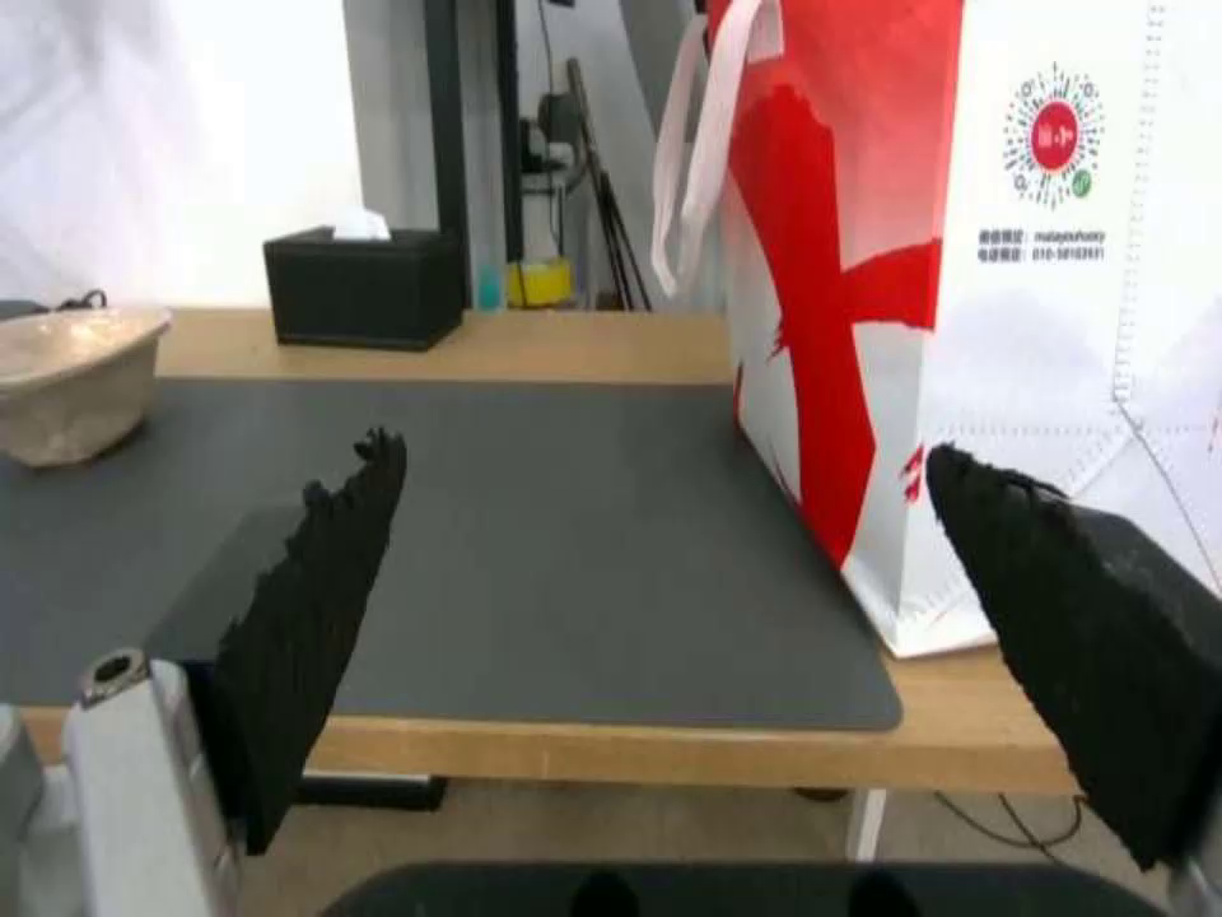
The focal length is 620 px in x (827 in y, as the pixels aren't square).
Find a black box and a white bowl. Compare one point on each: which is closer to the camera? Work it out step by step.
Black box: pixel (392, 294), depth ≈ 72.3 cm
White bowl: pixel (74, 367), depth ≈ 44.6 cm
Compare the depths: 44.6 < 72.3
Closer: white bowl
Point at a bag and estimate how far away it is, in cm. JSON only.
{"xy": [965, 189], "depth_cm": 27.0}
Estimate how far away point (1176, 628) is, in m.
0.074
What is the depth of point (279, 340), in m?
0.761
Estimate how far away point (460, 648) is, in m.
0.340
